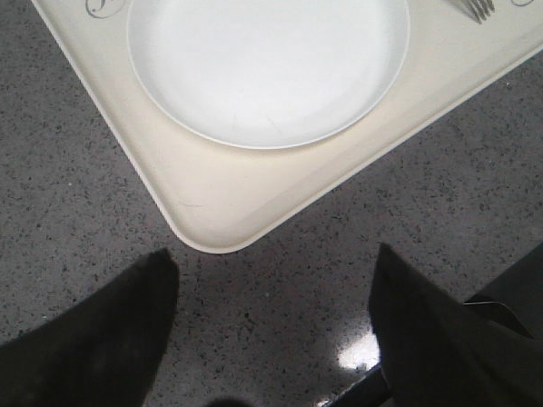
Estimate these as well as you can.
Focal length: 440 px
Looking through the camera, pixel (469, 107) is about 11 inches away.
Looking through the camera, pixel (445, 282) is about 10 inches away.
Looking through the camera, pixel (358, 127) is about 11 inches away.
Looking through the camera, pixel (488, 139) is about 11 inches away.
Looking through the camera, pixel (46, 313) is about 10 inches away.
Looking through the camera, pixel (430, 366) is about 3 inches away.
